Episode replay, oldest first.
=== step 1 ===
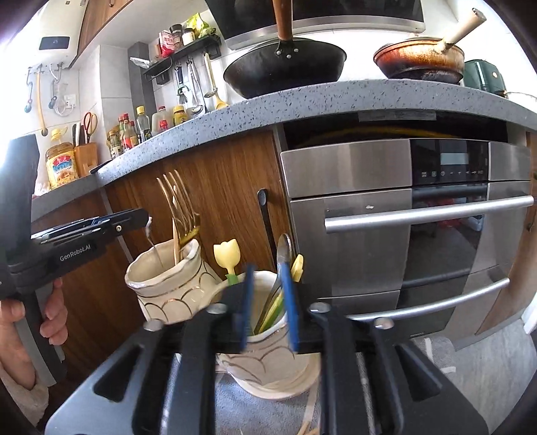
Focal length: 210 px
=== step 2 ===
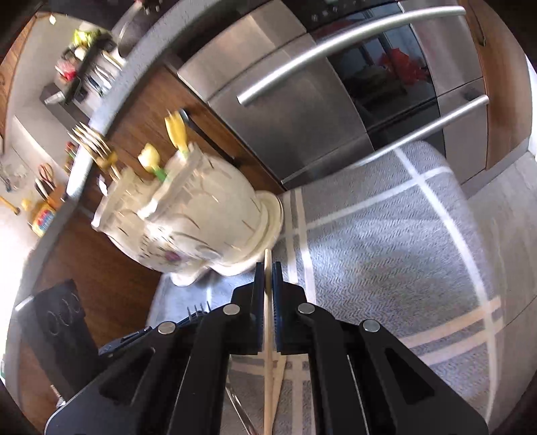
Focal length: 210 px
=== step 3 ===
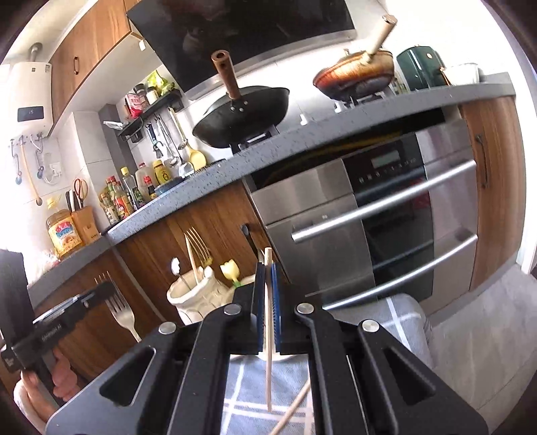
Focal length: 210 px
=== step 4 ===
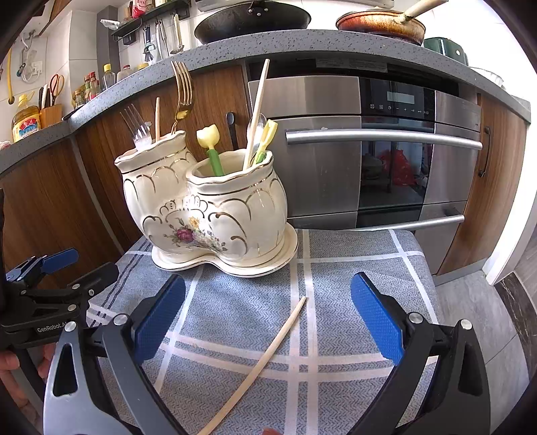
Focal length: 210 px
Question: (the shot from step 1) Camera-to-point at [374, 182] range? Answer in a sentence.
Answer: The distance from the camera to the point at [374, 182] is 0.275 m.

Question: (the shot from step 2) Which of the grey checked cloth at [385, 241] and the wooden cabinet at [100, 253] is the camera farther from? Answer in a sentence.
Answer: Between the grey checked cloth at [385, 241] and the wooden cabinet at [100, 253], the greater distance from the camera belongs to the wooden cabinet.

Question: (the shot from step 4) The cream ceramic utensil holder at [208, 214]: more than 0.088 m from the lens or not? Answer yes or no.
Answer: yes

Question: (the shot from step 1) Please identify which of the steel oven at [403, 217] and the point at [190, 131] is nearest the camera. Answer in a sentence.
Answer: When the steel oven at [403, 217] and the point at [190, 131] are compared by distance to the camera, the closer is the steel oven at [403, 217].

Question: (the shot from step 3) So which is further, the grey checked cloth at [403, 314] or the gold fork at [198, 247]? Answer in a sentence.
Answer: Between the gold fork at [198, 247] and the grey checked cloth at [403, 314], the one that lies farther from the camera is the gold fork.

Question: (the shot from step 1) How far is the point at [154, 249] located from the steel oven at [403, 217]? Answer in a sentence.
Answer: Measured in 3D, the distance from the point at [154, 249] to the steel oven at [403, 217] is 0.317 m.

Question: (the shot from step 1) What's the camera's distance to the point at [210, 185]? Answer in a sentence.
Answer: Relative to the camera, the point at [210, 185] sits at a depth of 0.343 m.

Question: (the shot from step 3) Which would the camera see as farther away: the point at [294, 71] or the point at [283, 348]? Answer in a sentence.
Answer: Measured from the camera, the farther of the point at [294, 71] and the point at [283, 348] is the point at [294, 71].

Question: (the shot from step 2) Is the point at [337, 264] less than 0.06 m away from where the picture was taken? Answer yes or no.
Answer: no

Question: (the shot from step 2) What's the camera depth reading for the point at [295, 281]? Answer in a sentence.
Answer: From where the picture was taken, the point at [295, 281] is about 0.166 m away.

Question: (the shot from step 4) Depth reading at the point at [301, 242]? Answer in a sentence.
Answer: Measured from the camera, the point at [301, 242] is 0.252 m away.

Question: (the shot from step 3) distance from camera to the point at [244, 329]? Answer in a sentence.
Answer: The point at [244, 329] appears at a camera distance of 0.073 m.

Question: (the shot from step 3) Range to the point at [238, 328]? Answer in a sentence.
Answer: The point at [238, 328] is at a depth of 0.074 m.

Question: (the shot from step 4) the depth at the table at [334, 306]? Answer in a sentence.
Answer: In camera coordinates, the table at [334, 306] has a depth of 0.171 m.

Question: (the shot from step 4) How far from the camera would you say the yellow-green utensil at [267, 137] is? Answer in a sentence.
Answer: Seen from the camera, the yellow-green utensil at [267, 137] lies at a depth of 0.173 m.

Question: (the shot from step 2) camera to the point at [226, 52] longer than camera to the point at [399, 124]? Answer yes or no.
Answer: no

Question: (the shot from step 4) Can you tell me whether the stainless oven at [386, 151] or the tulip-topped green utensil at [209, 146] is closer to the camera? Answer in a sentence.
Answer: Of the stainless oven at [386, 151] and the tulip-topped green utensil at [209, 146], the shallower in depth is the tulip-topped green utensil.

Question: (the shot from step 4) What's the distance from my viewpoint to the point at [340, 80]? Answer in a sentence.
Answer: The point at [340, 80] is at a depth of 0.286 m.

